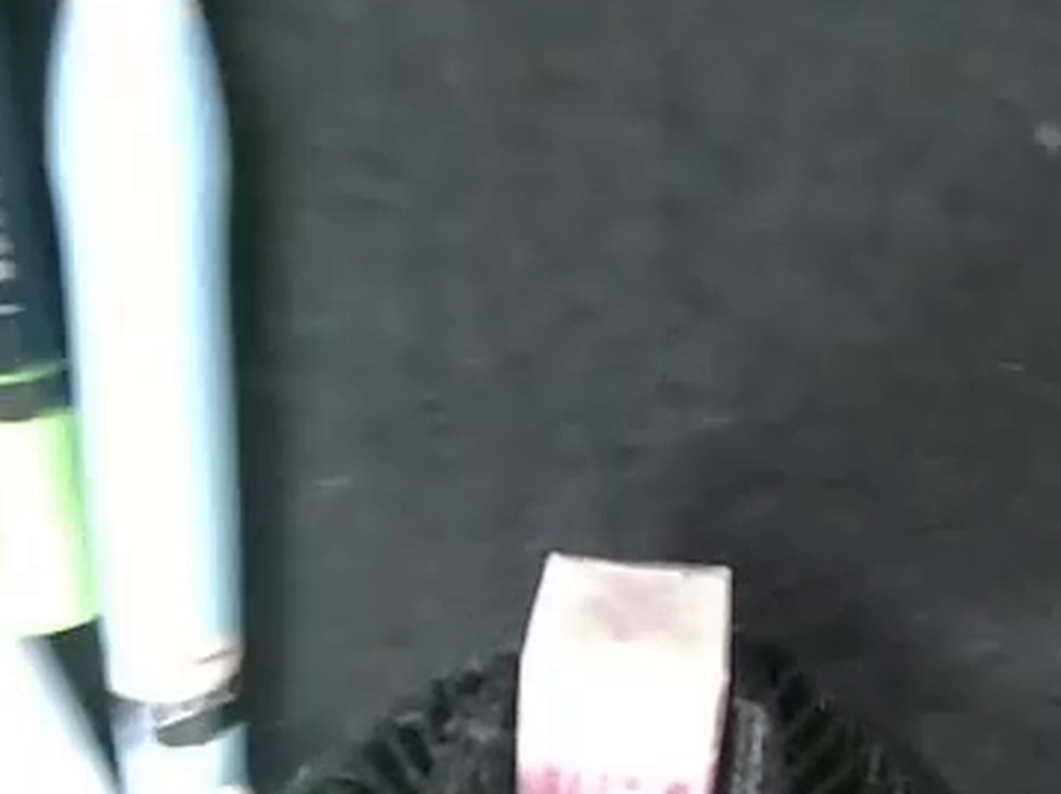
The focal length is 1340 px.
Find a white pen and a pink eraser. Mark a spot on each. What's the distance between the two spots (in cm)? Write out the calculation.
White pen: at (140, 140), depth ≈ 11.5 cm
Pink eraser: at (626, 644), depth ≈ 11.6 cm
Offset across the image ≈ 6.0 cm
Depth offset = 11.6 - 11.5 = 0.1 cm
Straight-line distance = √(offset across the image² + depth offset²) = √(6.0² + 0.1²) = 6.0 cm
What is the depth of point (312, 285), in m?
0.13
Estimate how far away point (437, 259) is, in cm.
12.3
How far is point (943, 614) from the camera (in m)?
0.14
